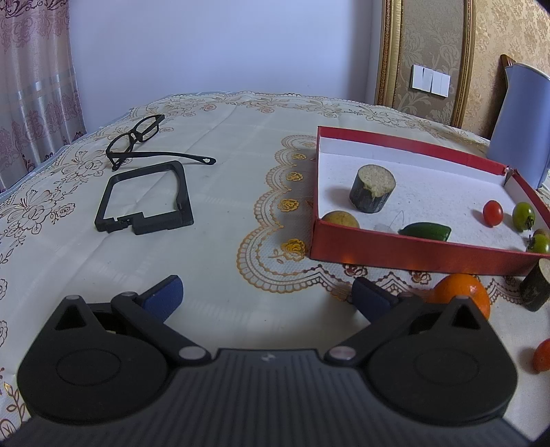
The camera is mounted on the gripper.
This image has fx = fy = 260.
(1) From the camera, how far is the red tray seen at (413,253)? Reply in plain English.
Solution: Roughly 15.0 centimeters from the viewpoint.
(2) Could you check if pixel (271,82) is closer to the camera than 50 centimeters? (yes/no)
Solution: No
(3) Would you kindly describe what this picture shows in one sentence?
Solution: A black gripper reaches over a table with a patterned cloth, where a red-sided tray holds small fruit- and vegetable-like items, with black-framed glasses and a black frame-like object to the left.
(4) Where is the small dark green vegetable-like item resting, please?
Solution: In the red-sided tray
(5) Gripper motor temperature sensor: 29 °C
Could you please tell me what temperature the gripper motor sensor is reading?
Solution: The gripper motor temperature sensor reads 29 °C.
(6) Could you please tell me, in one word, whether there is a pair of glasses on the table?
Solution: Yes
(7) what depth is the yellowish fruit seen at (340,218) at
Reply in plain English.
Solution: 16.6 centimeters from the camera.
